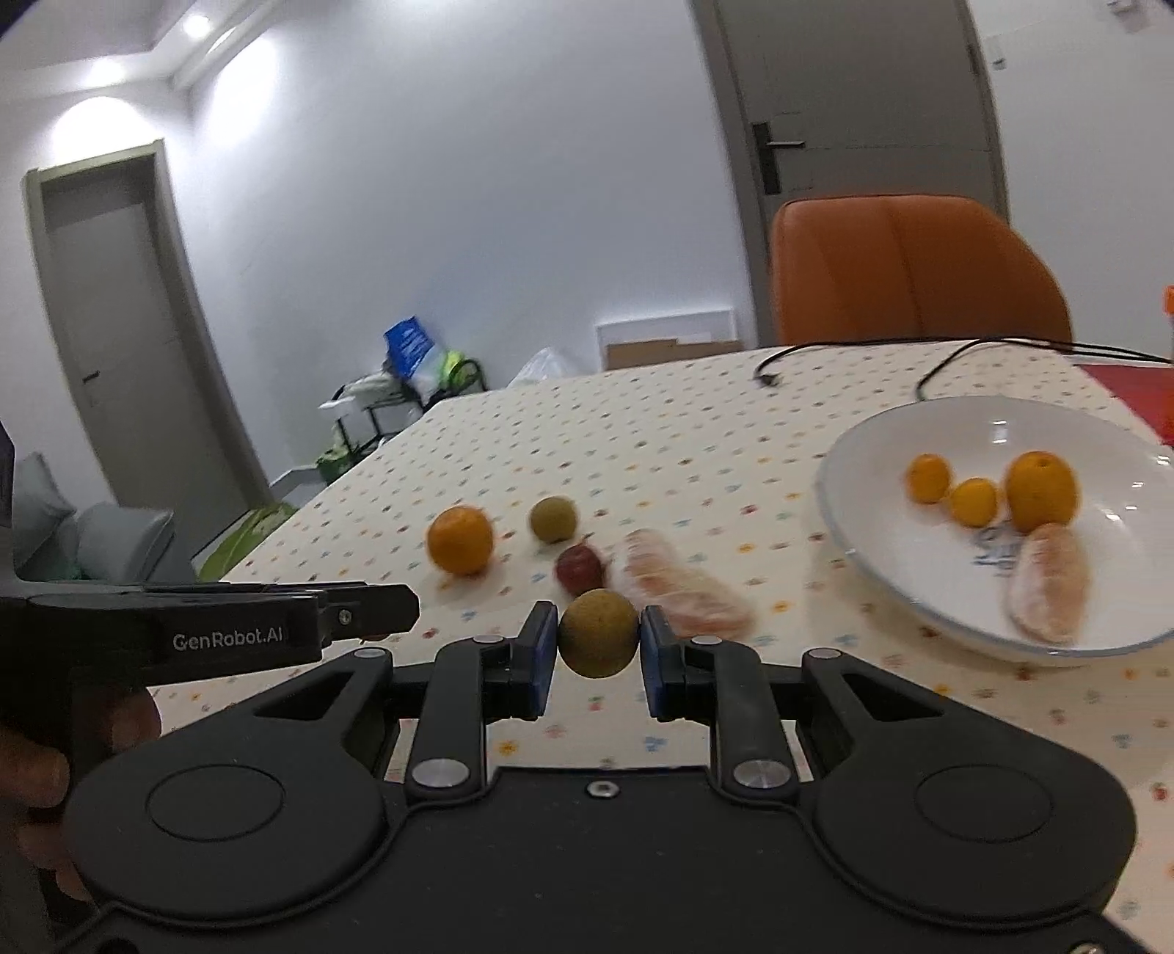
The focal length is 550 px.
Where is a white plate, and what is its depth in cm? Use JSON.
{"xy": [952, 571], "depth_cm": 20.5}
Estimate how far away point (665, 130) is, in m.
1.410
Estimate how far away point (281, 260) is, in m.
1.961
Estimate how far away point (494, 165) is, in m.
1.589
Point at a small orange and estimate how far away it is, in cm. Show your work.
Pixel: (462, 531)
Edges: (460, 505), (460, 574)
Apparent size = 574 - 505 = 69 px
Actual size ~ 3.8 cm
Depth = focal length * actual size / apparent size = 550 * 3.8 / 69 = 30.3 cm
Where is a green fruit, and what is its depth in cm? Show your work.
Pixel: (596, 630)
Edges: (597, 589), (597, 677)
Apparent size = 677 - 589 = 88 px
Actual size ~ 2.1 cm
Depth = focal length * actual size / apparent size = 550 * 2.1 / 88 = 13.1 cm
